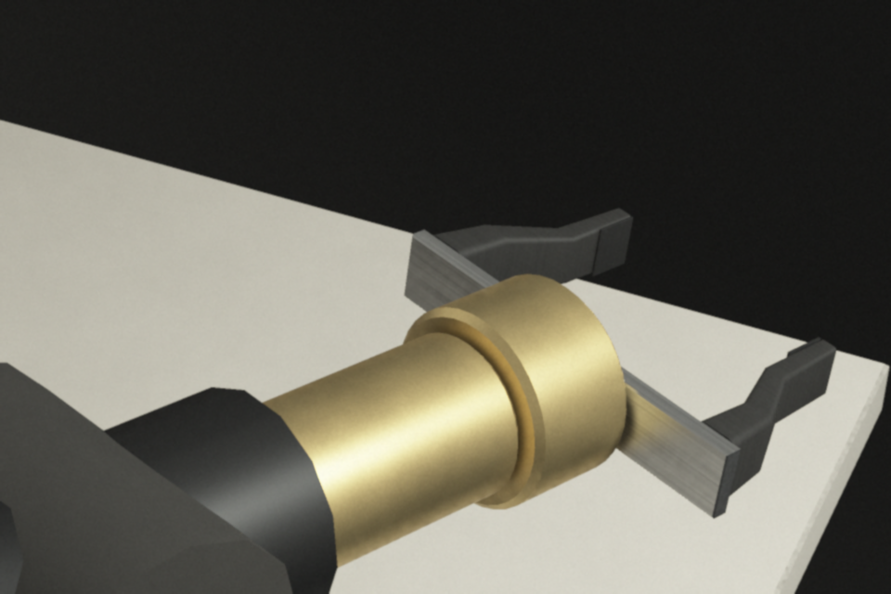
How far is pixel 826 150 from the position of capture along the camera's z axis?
8.482 feet

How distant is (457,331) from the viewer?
2.414 feet

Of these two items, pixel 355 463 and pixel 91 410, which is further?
pixel 91 410

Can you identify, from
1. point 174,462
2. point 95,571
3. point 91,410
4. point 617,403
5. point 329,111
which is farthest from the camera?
point 329,111

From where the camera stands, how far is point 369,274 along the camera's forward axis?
119.4 cm

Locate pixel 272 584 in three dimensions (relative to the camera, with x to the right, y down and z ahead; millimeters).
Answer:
(-43, 71, 639)

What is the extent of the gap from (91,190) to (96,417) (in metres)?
0.177

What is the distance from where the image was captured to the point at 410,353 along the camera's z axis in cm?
72.3

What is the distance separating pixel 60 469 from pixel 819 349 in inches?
10.16

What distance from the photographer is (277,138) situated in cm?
256.1

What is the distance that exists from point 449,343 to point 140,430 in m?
0.104

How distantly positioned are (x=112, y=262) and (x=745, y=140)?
148.2cm

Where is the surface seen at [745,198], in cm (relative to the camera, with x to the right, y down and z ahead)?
(29.4, -9.7, 250.8)

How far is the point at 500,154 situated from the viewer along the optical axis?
2554 millimetres

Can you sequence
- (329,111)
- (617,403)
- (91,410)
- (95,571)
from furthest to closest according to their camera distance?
(329,111) → (91,410) → (617,403) → (95,571)

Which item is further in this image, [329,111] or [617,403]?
[329,111]

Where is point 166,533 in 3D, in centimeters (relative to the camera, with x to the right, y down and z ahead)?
(-6.6, 5.6, 61.0)

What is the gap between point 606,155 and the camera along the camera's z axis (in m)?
2.561

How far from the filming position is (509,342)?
0.724 meters

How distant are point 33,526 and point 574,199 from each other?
6.237 feet

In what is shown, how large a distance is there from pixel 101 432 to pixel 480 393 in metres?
0.117

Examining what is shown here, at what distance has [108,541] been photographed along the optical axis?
1.992ft
